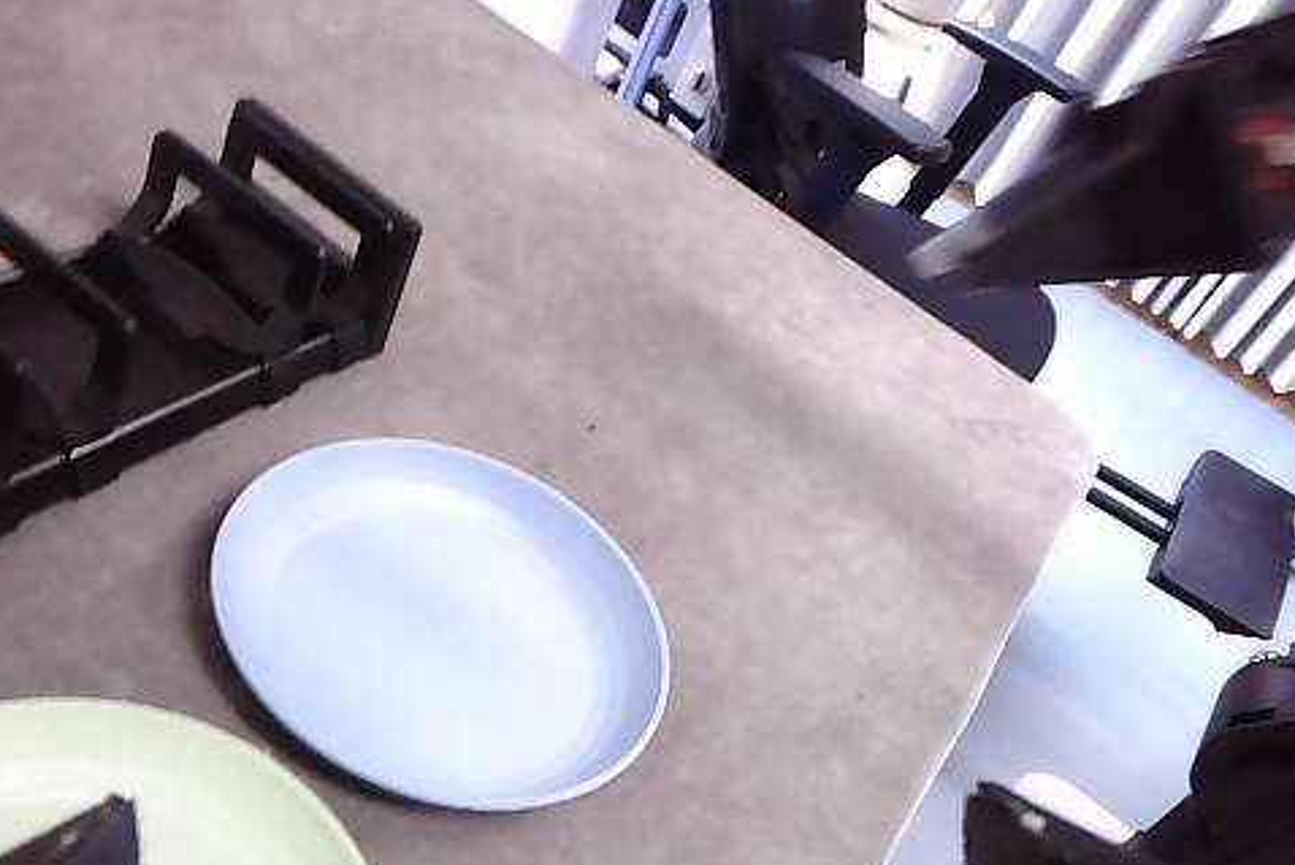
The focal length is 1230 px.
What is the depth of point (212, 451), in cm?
56.0
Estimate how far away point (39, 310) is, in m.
0.56
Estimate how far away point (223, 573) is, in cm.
49.1
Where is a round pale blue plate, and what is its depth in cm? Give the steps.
Position in the image: (429, 614)
Endpoints: (225, 517), (652, 730)
Apparent size = √((652 - 225)² + (730 - 517)²) = 477 px
Real size ≈ 20.0 cm
Depth = focal length · real size / apparent size = 1230 · 20.0 / 477 = 51.6 cm
